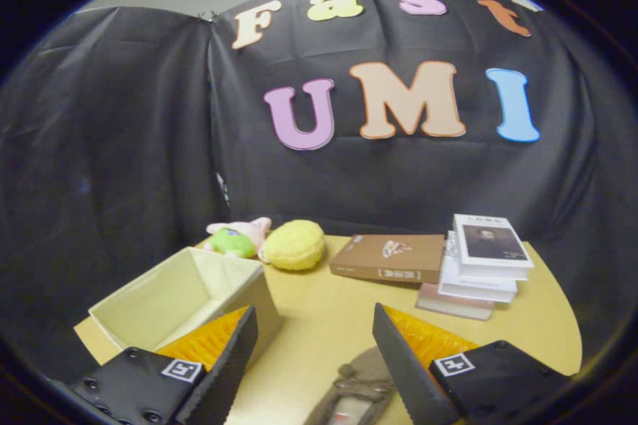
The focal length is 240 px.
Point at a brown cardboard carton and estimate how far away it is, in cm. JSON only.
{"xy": [380, 256], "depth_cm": 52.0}
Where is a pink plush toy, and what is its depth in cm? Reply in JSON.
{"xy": [239, 236], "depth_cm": 63.8}
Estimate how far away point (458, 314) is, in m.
0.363
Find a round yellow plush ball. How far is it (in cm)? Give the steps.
Location: (293, 247)
Opposite edges: (263, 244), (324, 244)
Size in pixels = 324 - 263 = 61 px
True size ≈ 15.4 cm
Distance from the camera = focal length · true size / size in pixels = 240 · 15.4 / 61 = 60.6 cm
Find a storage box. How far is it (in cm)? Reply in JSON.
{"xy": [200, 283], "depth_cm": 45.0}
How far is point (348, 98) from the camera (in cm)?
73.1
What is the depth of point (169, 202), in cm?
82.6
